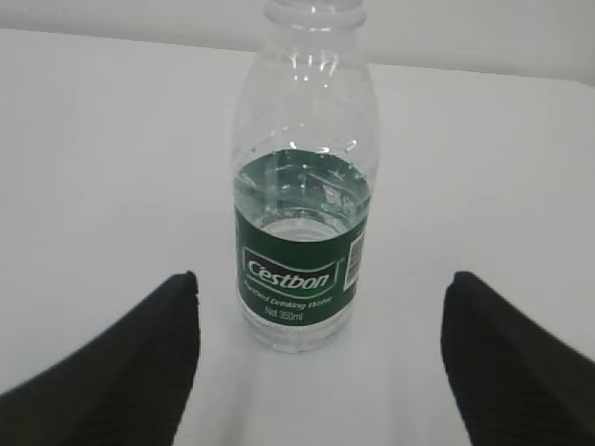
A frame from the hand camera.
According to the camera on the gripper, do we move up or down to point at the bottle?
A. up
B. down
=> A. up
How big is the sideways gap from the hand to the bottle, and which way?
=> left by 0.3 cm
